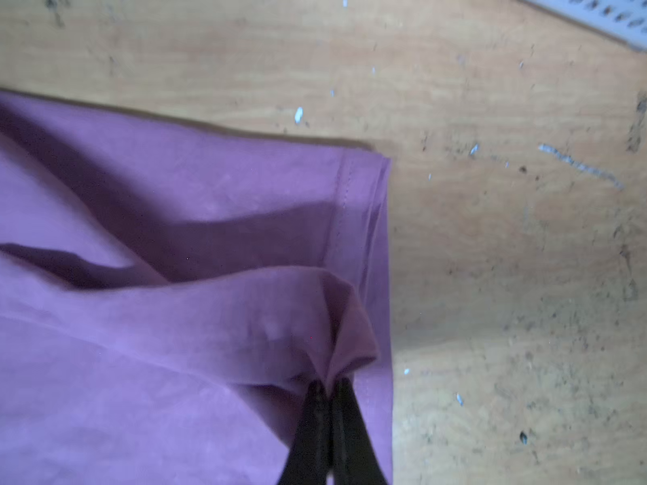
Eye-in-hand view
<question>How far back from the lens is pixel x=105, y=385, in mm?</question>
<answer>The depth is 122 millimetres.</answer>
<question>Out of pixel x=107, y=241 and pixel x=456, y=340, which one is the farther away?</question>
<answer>pixel x=456, y=340</answer>
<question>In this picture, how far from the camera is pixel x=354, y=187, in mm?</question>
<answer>Somewhere near 152 millimetres.</answer>
